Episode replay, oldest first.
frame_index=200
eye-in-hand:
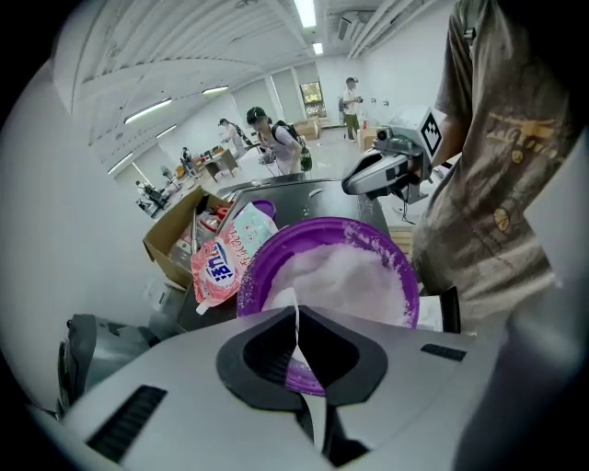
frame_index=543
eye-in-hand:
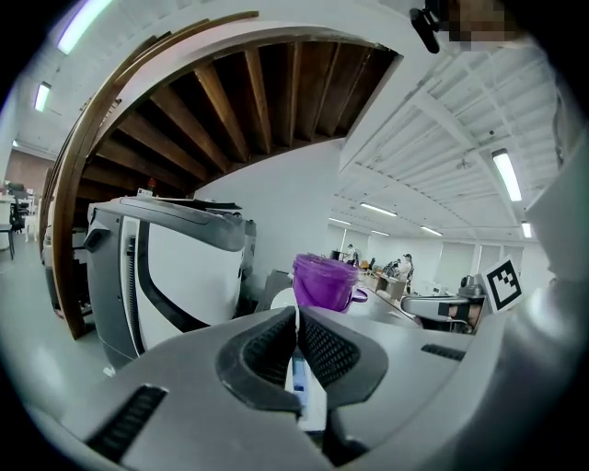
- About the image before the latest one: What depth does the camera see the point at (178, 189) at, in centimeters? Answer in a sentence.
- The point at (178, 189) sits about 421.5 cm away.
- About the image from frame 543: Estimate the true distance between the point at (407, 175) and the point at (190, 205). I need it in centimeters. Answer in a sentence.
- That's roughly 315.0 cm.
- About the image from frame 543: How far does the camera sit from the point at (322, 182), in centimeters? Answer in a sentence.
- It's about 164.0 cm away.
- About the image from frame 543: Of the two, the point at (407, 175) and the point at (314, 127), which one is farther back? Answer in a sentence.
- That would be the point at (407, 175).
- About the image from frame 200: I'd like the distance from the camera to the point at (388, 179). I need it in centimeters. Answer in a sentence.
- It's 16.9 cm away.
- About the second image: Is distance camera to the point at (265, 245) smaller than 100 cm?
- no
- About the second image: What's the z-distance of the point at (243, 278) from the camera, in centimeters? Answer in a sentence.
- I'd say 117.4 cm.
